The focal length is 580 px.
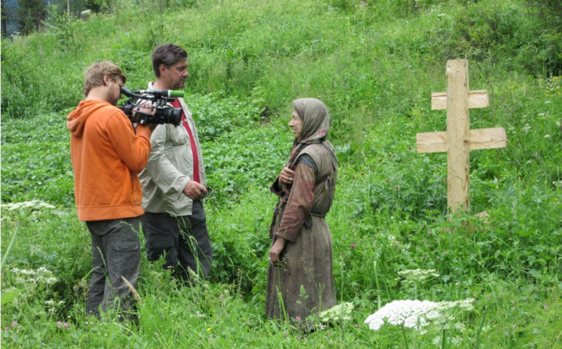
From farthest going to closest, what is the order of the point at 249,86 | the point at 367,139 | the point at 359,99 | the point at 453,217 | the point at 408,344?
the point at 249,86 → the point at 359,99 → the point at 367,139 → the point at 453,217 → the point at 408,344

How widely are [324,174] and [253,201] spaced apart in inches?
114

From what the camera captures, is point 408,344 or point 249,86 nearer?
point 408,344

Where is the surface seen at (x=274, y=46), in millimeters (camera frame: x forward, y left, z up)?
(14109, 163, 3095)

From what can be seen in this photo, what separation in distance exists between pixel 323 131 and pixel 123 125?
58.2 inches

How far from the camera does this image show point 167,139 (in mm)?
4938

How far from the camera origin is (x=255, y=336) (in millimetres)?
3508

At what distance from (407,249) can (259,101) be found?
23.2 feet

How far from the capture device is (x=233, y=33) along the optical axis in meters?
15.8

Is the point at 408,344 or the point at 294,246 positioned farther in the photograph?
the point at 294,246

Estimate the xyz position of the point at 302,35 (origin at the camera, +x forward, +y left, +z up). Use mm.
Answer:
(14461, -530, 3448)

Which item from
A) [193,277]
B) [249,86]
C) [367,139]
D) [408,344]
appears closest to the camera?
[408,344]

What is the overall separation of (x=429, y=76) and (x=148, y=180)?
634 cm

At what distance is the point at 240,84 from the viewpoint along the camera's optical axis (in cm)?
1316

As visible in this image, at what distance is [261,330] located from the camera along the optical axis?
3672mm

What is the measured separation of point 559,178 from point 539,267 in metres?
1.92

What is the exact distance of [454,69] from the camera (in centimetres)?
566

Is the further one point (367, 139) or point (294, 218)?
point (367, 139)

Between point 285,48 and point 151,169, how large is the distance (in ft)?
31.4

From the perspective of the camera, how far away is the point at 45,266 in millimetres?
4801

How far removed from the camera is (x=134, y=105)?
4523 mm

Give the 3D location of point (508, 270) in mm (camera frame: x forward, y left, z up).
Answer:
(4961, -1935, -819)

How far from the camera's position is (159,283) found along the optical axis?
4082mm
